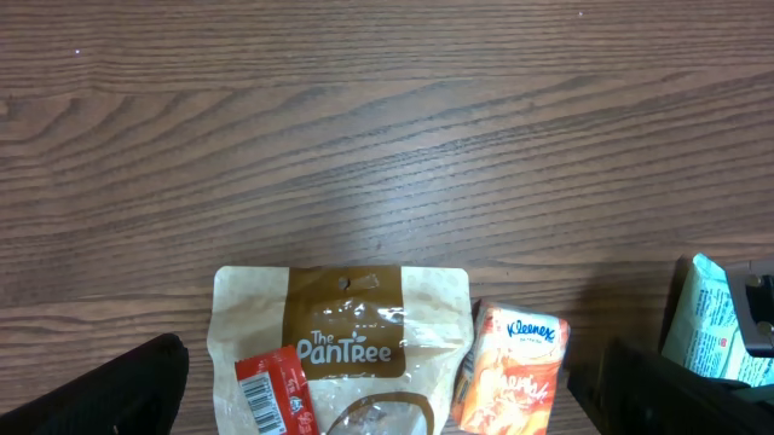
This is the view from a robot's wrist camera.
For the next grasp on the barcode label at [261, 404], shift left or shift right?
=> left
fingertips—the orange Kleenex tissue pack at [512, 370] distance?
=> around 15 cm
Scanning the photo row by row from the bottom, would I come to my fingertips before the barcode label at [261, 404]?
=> no
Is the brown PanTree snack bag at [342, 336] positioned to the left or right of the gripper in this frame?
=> left
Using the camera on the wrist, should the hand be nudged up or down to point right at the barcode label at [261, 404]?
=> down
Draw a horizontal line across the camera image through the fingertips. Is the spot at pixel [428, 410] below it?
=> yes
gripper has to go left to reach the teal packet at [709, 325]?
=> no
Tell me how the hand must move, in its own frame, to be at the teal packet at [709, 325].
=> 20 cm right, 10 cm down, 12 cm forward
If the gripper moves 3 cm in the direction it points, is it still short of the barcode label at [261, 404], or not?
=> yes
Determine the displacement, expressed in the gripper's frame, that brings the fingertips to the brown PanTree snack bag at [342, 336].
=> 3 cm left, 9 cm down, 10 cm forward
